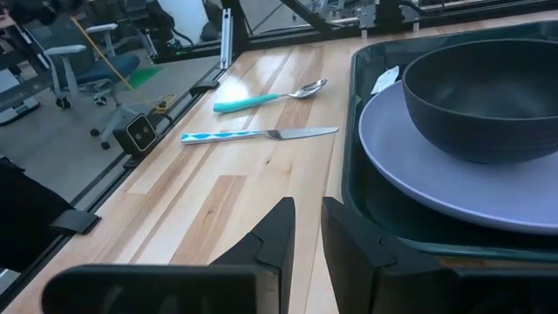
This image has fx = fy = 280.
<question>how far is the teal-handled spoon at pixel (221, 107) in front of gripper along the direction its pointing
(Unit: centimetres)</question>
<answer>38.4 centimetres</answer>
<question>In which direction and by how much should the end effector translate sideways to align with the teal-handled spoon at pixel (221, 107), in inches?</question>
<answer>left 4.3 inches</answer>
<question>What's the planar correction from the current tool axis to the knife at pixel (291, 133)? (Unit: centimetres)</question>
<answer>right 0.5 centimetres / down 5.0 centimetres</answer>
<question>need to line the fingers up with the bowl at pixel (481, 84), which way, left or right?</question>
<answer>right</answer>
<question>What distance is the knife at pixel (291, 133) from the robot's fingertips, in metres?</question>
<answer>0.287 metres</answer>
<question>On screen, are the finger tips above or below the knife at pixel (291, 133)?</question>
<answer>below</answer>
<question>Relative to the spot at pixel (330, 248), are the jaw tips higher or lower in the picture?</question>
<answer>higher</answer>
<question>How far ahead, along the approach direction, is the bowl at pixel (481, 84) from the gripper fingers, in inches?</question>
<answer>8.3 inches</answer>
